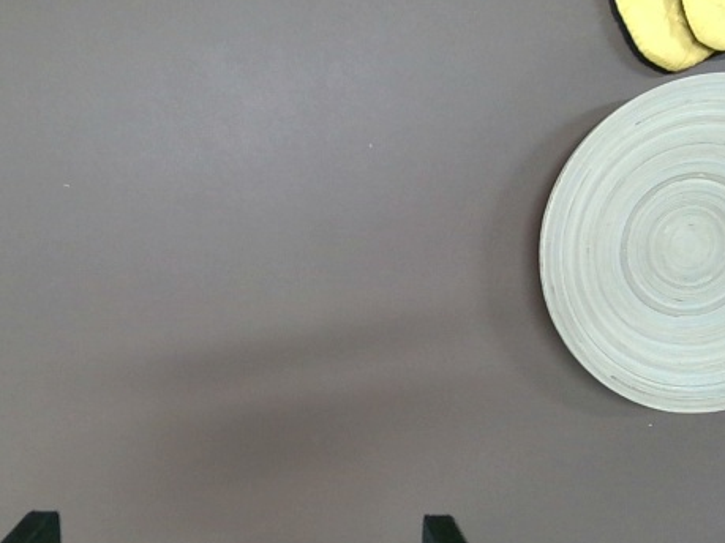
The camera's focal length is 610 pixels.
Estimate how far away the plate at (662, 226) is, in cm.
54.4
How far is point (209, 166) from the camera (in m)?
0.552
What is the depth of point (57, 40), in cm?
53.8
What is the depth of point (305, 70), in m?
0.541
